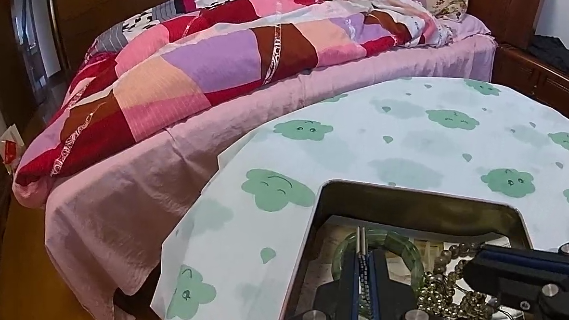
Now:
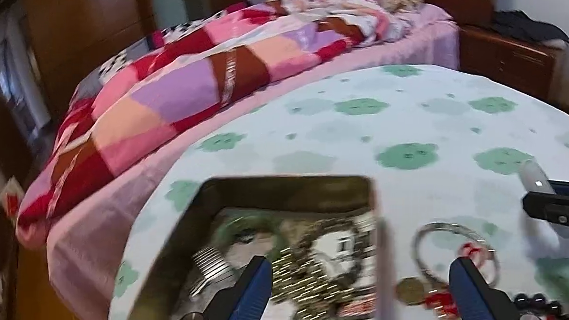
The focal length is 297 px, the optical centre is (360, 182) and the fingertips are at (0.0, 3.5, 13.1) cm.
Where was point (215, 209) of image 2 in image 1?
[325, 215]
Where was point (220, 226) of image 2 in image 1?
[335, 239]
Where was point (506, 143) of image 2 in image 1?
out of view
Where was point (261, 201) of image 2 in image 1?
[371, 212]
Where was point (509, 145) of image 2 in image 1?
out of view
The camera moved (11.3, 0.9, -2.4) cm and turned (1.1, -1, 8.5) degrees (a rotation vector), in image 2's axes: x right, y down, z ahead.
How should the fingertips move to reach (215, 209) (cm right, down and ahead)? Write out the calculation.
Same point in image 1: (325, 215)
Lens distortion: too large to triangulate
Depth by eye ≈ 24.7 cm
Right of the camera ≈ -13.2 cm
Down from the camera ≈ 2.4 cm
From the fingertips = (right, down, depth) - fingertips = (-13.2, 2.4, 24.7) - (0.0, 3.5, 13.1) = (-13.2, -1.1, 11.6) cm
Between the fingers? no
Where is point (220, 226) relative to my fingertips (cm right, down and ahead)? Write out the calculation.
Same point in image 1: (335, 239)
Lens distortion: too large to triangulate
Depth by eye ≈ 22.5 cm
Right of the camera ≈ -11.5 cm
Down from the camera ≈ 3.7 cm
From the fingertips = (right, down, depth) - fingertips = (-11.5, 3.7, 22.5) - (0.0, 3.5, 13.1) = (-11.5, 0.2, 9.4) cm
Between the fingers? no
